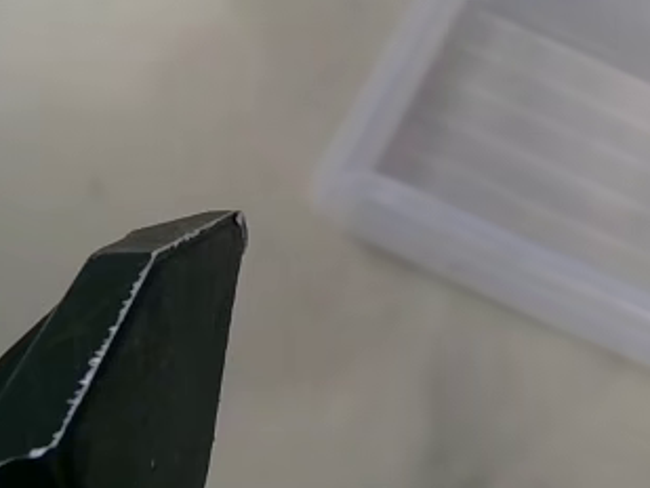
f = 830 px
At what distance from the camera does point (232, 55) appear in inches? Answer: 8.9 inches.
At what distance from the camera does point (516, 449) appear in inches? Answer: 7.5 inches.
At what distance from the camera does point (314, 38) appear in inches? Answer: 9.0 inches.
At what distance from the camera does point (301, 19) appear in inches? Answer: 9.1 inches.
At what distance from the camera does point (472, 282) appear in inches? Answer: 8.1 inches.
